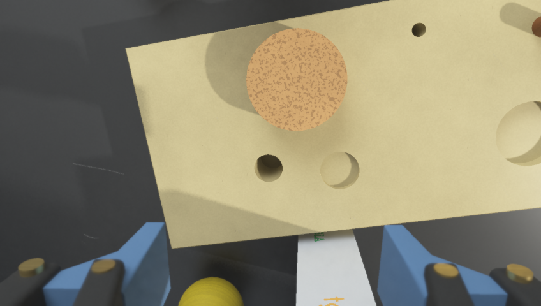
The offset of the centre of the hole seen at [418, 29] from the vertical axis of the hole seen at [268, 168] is 96 mm.
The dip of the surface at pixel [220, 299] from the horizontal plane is 62°.
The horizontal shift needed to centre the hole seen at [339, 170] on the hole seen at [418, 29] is 74 mm.
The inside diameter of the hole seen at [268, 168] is 15 mm.
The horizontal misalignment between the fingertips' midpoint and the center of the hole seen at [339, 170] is 27 mm.
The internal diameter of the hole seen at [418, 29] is 6 mm.
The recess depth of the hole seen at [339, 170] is 3 mm.
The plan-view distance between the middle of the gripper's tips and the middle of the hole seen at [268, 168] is 10 mm.
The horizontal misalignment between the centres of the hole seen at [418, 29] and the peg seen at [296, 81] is 59 mm.
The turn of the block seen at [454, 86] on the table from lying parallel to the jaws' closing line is 10°.
